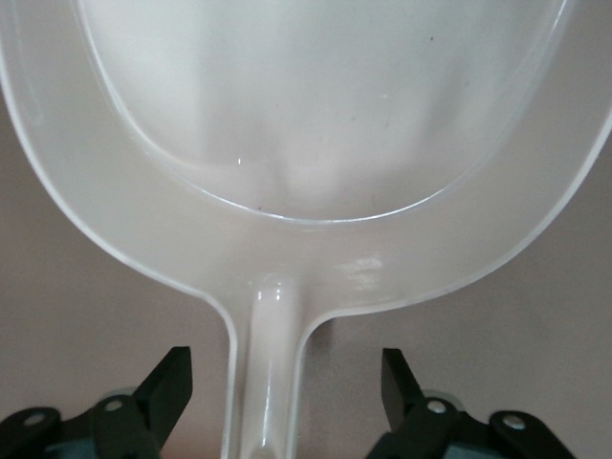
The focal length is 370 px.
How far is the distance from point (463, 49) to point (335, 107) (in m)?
0.06

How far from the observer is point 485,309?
202 mm

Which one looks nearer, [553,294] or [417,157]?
[417,157]

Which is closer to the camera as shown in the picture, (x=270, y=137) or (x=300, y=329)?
(x=300, y=329)

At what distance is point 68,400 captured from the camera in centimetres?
26.1

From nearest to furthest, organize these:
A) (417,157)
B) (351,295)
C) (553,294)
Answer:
(351,295), (417,157), (553,294)

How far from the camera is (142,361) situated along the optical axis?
0.791 feet

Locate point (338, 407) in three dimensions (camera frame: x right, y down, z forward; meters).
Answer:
(0.019, 0.113, 0.239)

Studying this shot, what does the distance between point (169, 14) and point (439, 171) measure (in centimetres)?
13.9

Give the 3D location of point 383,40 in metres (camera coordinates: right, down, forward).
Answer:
(0.032, -0.082, 0.156)

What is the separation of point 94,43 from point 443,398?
0.649 feet

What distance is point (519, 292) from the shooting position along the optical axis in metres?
0.20

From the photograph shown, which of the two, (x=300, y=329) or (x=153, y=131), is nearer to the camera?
(x=300, y=329)

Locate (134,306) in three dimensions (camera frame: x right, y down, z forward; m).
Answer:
(-0.106, 0.044, 0.224)

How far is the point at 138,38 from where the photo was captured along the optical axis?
0.16 m

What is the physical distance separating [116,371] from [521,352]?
255 millimetres

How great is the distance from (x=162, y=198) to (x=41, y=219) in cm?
9.4

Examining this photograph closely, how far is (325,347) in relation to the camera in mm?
222

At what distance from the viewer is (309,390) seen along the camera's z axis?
236 mm

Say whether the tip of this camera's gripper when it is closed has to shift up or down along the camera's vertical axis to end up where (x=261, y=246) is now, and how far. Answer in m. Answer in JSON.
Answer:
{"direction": "up", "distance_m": 0.056}

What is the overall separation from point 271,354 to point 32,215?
6.39 inches

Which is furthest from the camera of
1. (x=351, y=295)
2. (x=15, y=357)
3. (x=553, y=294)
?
(x=15, y=357)

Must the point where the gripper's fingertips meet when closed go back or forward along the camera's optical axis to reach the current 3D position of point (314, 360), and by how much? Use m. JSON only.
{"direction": "forward", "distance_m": 0.062}

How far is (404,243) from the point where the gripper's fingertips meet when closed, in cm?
7.8

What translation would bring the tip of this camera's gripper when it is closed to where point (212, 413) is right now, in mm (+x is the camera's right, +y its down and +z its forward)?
(-56, 61, 88)

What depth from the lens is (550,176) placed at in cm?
13.3

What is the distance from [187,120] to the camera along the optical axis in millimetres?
175
